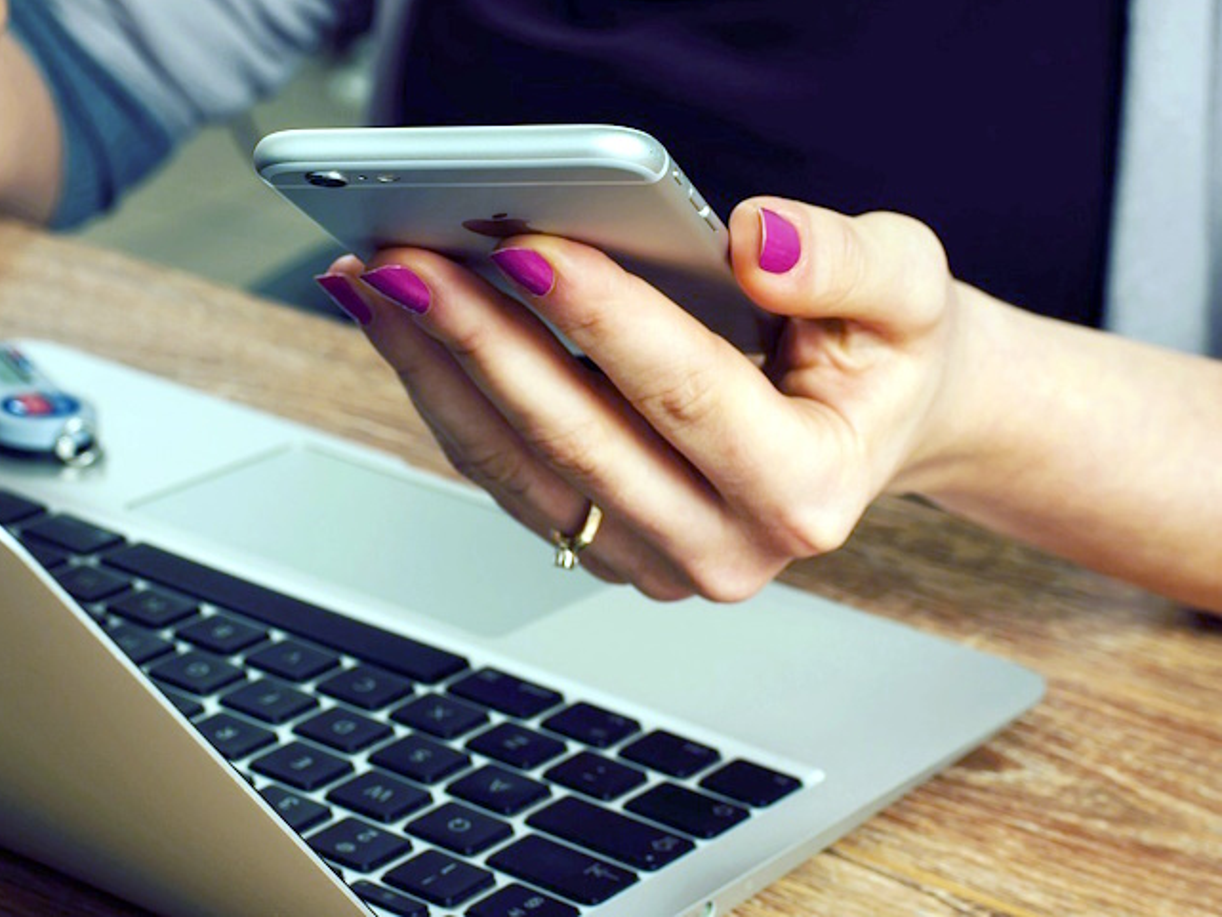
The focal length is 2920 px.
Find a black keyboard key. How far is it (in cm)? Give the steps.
Position in the image: (288, 612)
Edge pixels: (113, 551), (460, 670)
Apparent size = √((460 - 113)² + (670 - 551)²) = 367 px
Real size ≈ 7.2 cm
Distance = focal length · real size / apparent size = 2920 · 7.2 / 367 = 57.3 cm
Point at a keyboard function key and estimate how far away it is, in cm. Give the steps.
Position in the image: (611, 834)
Edge pixels: (534, 813), (691, 851)
Apparent size = √((691 - 534)² + (851 - 813)²) = 162 px
Real size ≈ 2.8 cm
Distance = focal length · real size / apparent size = 2920 · 2.8 / 162 = 50.5 cm
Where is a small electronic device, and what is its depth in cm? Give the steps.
Position in the image: (517, 201)
Edge pixels: (258, 151), (727, 243)
Apparent size = √((727 - 258)² + (243 - 151)²) = 478 px
Real size ≈ 7.9 cm
Distance = focal length · real size / apparent size = 2920 · 7.9 / 478 = 48.3 cm
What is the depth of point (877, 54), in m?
0.808
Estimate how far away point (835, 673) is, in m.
0.581
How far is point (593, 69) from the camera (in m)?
0.852
